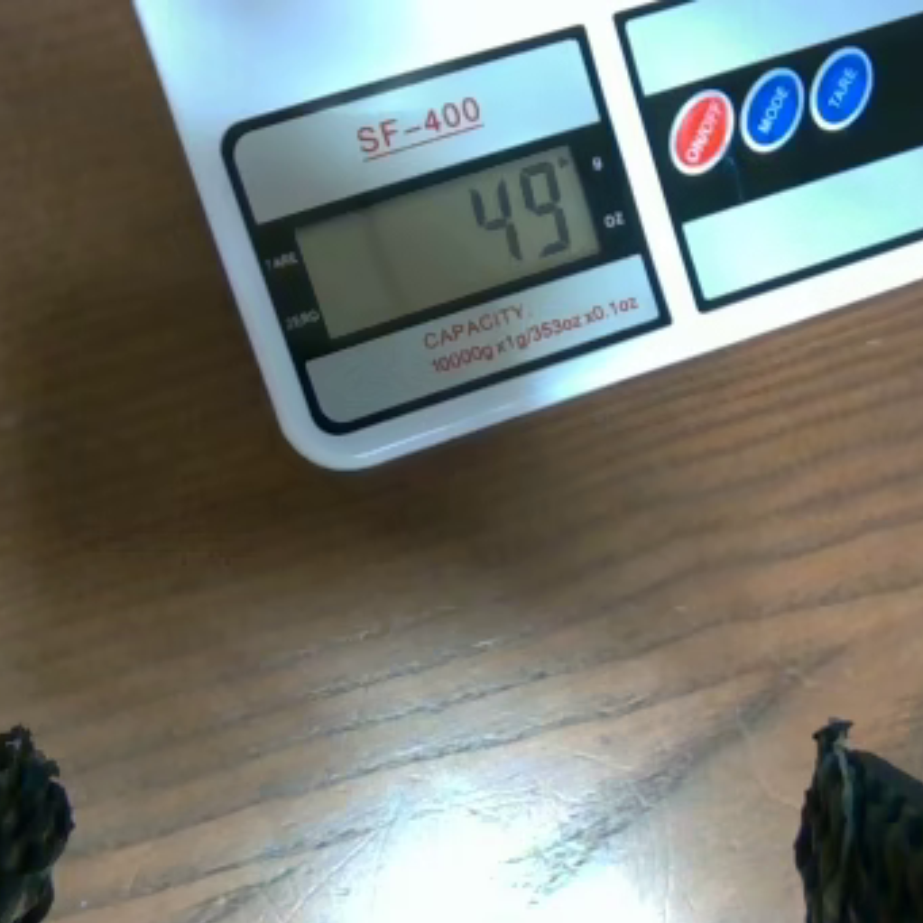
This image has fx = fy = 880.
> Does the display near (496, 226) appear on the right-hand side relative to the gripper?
Yes.
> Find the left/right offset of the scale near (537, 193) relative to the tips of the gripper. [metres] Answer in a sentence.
With respect to the gripper tips, the lateral displacement of the scale near (537, 193) is 0.018 metres right.
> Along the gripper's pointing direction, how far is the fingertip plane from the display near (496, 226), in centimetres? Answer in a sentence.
The approach depth from the fingertips to the display near (496, 226) is about 8.8 centimetres.
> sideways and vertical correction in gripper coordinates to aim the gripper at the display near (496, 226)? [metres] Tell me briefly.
Go 0.011 metres right and 0.046 metres up.
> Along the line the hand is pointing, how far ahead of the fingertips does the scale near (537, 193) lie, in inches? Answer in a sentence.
Looking down the gripper's axis, the fingertips are behind the scale near (537, 193) by 3.6 inches.
